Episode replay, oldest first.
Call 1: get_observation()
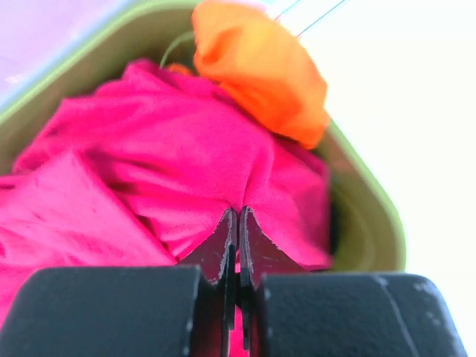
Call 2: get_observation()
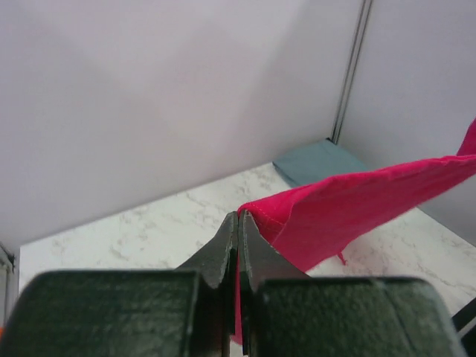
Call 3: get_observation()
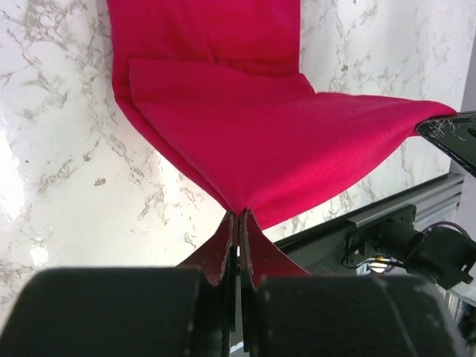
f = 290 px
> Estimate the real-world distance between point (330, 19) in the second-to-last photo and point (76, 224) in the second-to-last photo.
Around 39.5 inches.
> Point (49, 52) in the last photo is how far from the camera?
Around 9.0 inches.
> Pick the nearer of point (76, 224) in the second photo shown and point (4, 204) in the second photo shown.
Point (4, 204) in the second photo shown.
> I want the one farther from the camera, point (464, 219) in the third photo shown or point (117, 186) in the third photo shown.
Point (464, 219) in the third photo shown.
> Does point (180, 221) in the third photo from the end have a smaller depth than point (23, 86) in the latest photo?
Yes.
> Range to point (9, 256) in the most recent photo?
Around 10.0 inches.
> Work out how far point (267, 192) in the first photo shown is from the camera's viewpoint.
Around 7.0 inches.
